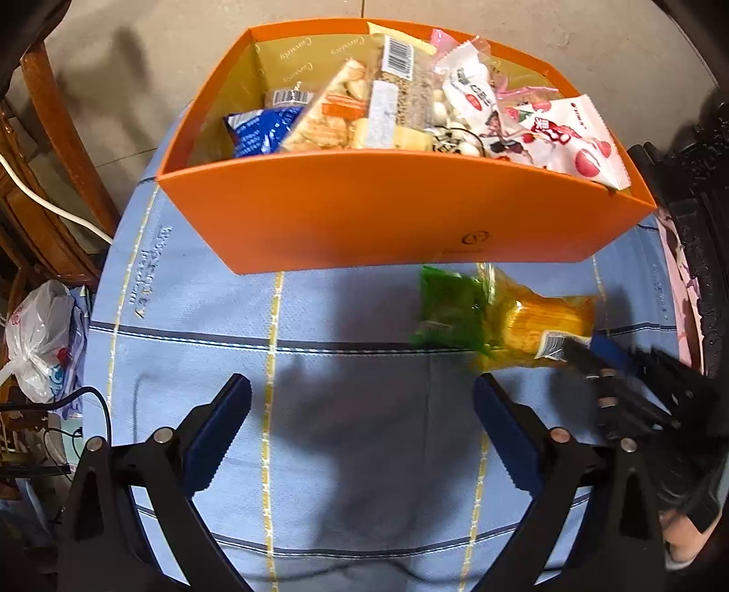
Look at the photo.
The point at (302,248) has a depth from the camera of 6.7 inches.
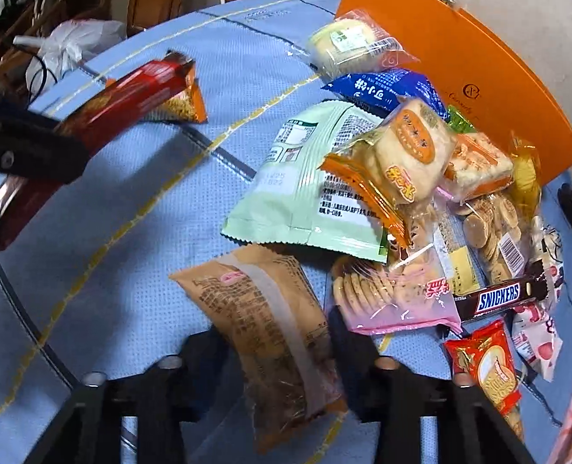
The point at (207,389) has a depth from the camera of 2.7 inches.
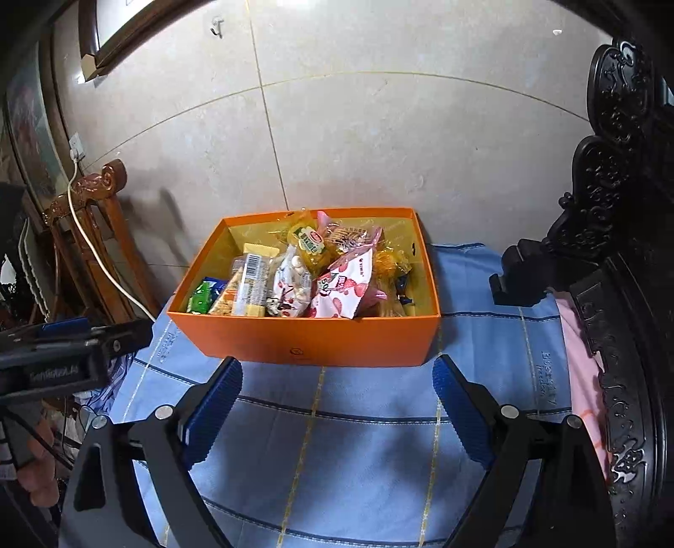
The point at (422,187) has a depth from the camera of 14.6 inches.
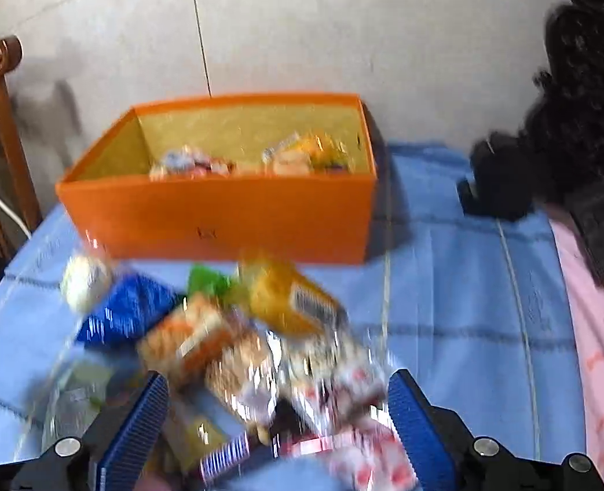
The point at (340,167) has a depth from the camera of 16.9 inches.
